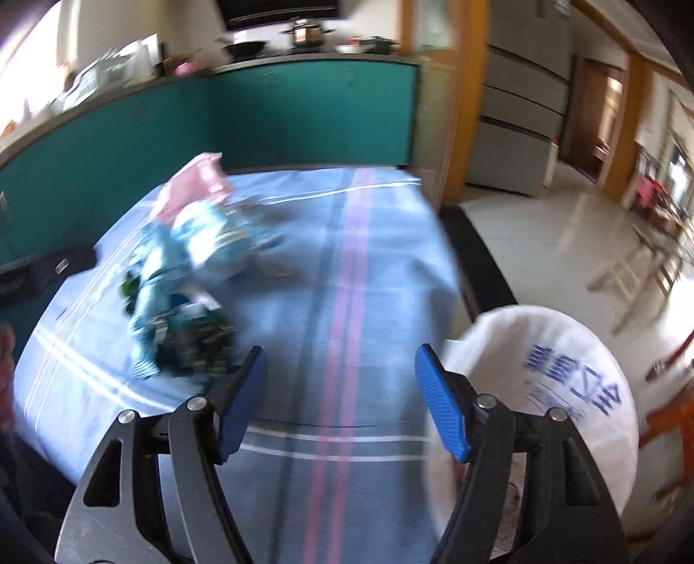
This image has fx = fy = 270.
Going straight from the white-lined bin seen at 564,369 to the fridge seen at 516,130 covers 1698 millimeters.
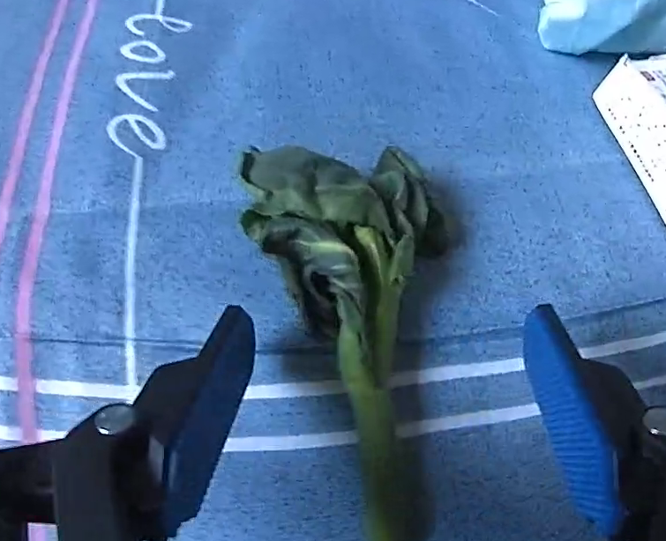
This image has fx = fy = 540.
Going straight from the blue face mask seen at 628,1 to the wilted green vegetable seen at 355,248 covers 140 millimeters.
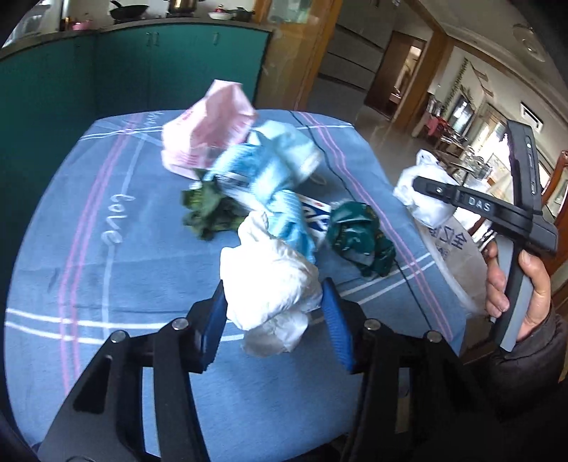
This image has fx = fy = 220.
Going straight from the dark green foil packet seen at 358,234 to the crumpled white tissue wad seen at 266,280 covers 96 millimeters.
